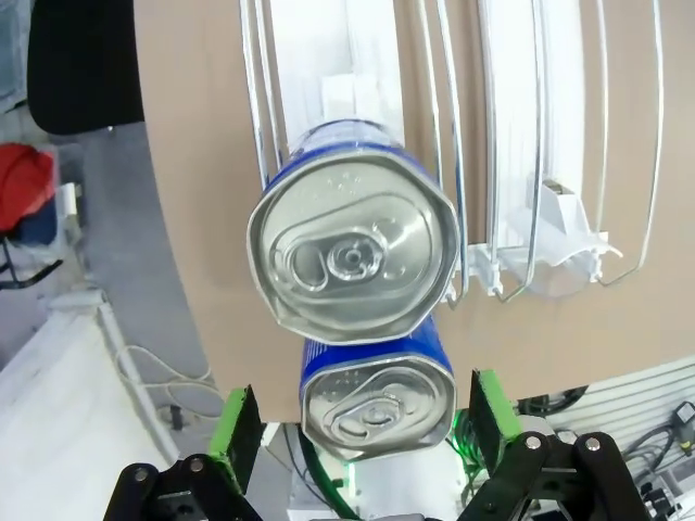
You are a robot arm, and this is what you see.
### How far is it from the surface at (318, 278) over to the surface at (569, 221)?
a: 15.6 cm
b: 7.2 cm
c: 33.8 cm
a

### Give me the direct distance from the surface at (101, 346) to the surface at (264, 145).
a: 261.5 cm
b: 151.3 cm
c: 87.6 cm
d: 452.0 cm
b

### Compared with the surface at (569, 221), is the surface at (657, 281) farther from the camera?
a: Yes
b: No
a

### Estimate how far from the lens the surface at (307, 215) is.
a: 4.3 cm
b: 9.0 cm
b

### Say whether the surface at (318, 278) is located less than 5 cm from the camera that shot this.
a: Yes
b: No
b

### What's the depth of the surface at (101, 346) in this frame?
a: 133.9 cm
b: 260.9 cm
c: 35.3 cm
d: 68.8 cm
a

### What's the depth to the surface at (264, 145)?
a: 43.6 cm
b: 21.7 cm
b

